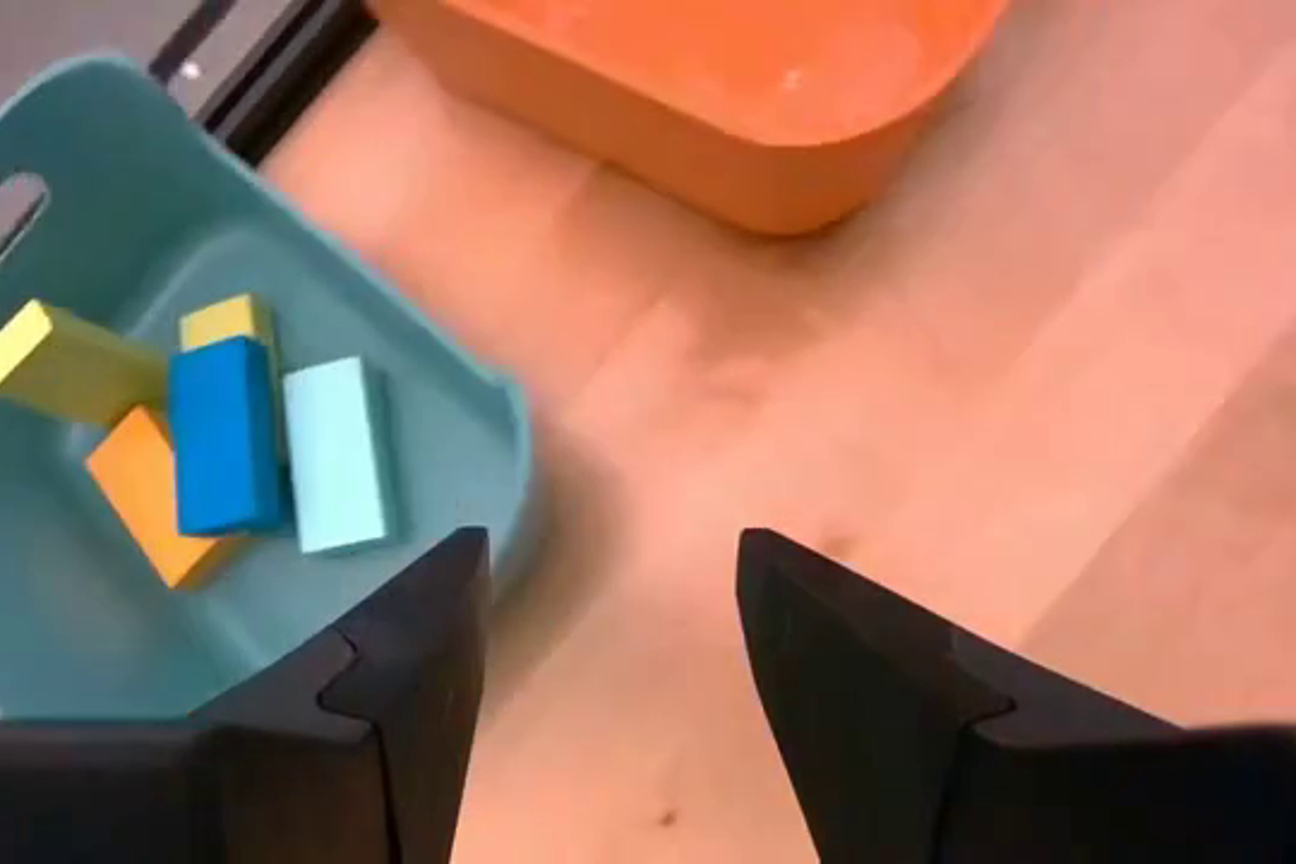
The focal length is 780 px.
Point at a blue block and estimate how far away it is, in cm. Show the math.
Position in the image: (222, 373)
Edges: (215, 343), (231, 532)
Size in the image = √((231 − 215)² + (532 − 343)²) = 190 px
Physical size ≈ 6.2 cm
Depth = focal length × physical size / size in the image = 780 × 6.2 / 190 = 25.5 cm
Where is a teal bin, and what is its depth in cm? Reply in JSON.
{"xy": [162, 231], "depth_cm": 28.1}
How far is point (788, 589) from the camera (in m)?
0.086
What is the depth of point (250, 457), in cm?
24.0
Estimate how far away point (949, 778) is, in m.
0.059
